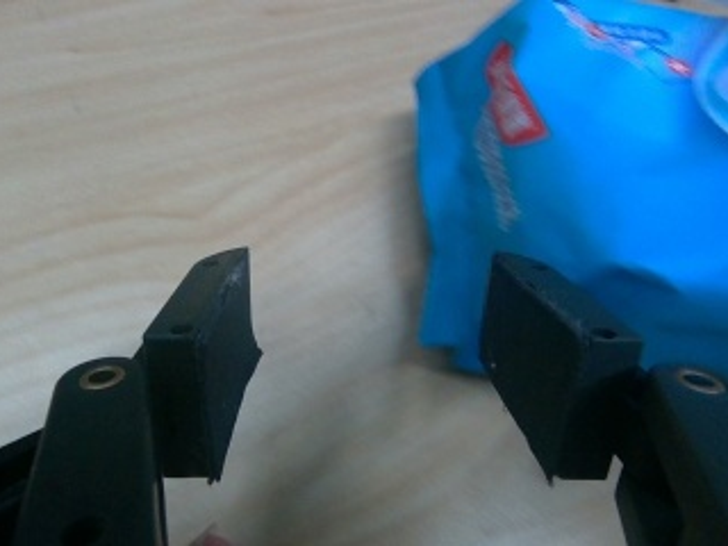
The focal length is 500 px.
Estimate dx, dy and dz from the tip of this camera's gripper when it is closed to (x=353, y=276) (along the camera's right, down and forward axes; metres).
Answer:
(-0.004, -0.007, 0.045)

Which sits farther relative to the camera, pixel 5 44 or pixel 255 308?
pixel 5 44

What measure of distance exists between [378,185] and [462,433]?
0.091 metres

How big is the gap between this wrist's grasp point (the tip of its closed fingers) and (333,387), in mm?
35

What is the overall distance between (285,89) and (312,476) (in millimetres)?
153

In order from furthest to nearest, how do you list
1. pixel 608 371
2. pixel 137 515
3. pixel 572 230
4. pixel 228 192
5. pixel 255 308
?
pixel 228 192, pixel 255 308, pixel 572 230, pixel 608 371, pixel 137 515

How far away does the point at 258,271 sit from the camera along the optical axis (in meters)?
0.155

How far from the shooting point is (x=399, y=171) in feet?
0.613

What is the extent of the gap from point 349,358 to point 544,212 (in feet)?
0.220

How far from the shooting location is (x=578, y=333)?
0.244 ft

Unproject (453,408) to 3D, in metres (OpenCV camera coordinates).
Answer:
(0.025, 0.038, 0.139)

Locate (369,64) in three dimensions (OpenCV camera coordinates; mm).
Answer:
(2, -93, 222)

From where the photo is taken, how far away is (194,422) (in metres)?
0.072

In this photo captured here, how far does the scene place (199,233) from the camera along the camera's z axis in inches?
6.32

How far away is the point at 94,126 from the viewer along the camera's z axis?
0.181m

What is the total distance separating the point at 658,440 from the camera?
0.065 m

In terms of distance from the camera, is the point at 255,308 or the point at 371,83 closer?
the point at 255,308

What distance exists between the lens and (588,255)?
9.8cm

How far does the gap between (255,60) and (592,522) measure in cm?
20.7

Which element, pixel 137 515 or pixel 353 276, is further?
pixel 353 276

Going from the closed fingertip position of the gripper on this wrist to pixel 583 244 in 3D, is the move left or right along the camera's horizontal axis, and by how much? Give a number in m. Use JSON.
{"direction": "right", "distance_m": 0.042}

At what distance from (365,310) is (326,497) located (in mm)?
55

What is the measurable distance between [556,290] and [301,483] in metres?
0.079

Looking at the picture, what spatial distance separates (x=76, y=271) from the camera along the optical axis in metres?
0.147

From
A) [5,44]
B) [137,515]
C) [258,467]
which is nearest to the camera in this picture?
[137,515]

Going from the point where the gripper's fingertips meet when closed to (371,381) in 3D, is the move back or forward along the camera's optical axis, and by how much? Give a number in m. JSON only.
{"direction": "forward", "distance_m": 0.027}

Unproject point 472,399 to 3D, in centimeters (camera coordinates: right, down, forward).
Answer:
(3.0, 3.5, 14.1)
